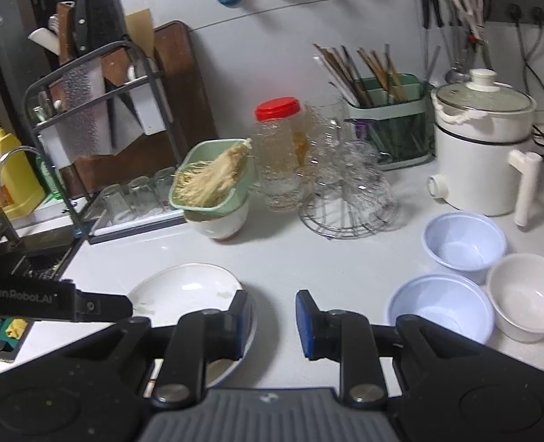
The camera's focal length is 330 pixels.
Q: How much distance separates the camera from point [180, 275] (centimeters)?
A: 45 cm
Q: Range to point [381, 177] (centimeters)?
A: 46 cm
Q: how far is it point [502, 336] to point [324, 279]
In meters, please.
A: 0.25 m
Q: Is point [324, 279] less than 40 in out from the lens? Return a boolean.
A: true
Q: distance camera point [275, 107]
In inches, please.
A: 24 in
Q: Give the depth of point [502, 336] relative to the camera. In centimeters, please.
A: 29 cm
